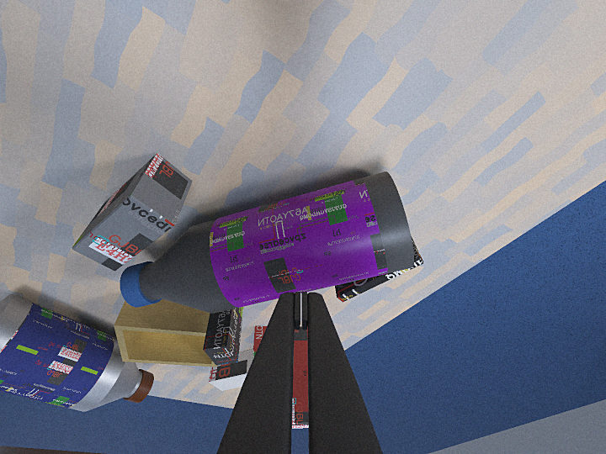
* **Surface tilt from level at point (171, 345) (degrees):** 90°
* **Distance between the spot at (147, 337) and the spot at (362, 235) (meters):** 0.252 metres
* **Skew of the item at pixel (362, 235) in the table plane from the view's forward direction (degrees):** 77°
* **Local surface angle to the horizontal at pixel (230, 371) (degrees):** 90°
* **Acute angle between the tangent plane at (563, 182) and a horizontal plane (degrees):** 0°
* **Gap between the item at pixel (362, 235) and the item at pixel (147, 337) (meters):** 0.037 metres
